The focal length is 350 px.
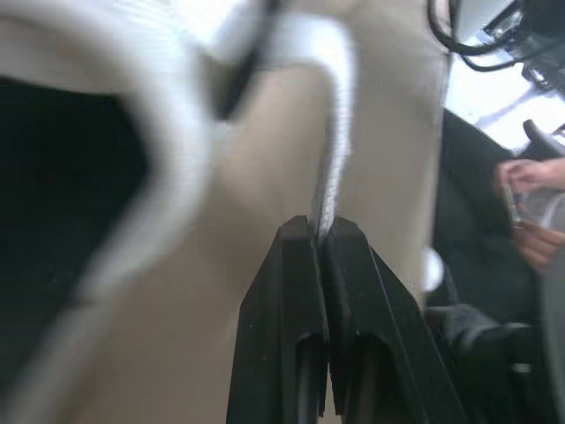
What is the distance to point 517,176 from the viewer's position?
31.76 inches

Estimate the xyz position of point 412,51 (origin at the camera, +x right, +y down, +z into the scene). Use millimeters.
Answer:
(104, -129, 282)

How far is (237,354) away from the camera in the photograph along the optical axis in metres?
0.058

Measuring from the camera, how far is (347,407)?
0.063 metres

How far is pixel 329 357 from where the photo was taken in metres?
0.061

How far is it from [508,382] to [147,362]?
0.740 ft

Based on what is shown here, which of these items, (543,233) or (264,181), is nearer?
(264,181)

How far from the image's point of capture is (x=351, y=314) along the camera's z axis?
0.199 feet

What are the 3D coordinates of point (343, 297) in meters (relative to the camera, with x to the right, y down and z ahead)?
(0.011, 0.016, 0.064)

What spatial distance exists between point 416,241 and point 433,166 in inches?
2.59

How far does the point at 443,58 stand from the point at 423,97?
77 mm

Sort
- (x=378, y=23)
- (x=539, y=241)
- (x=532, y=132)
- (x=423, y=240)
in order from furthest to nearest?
(x=532, y=132) > (x=539, y=241) > (x=378, y=23) > (x=423, y=240)

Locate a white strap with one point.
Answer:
[334,168]

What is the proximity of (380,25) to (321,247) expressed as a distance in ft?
0.863

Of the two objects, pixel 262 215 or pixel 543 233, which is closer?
pixel 262 215

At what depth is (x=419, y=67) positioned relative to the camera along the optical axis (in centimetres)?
27.3

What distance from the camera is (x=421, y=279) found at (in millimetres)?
158

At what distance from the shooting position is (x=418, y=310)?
0.208 ft
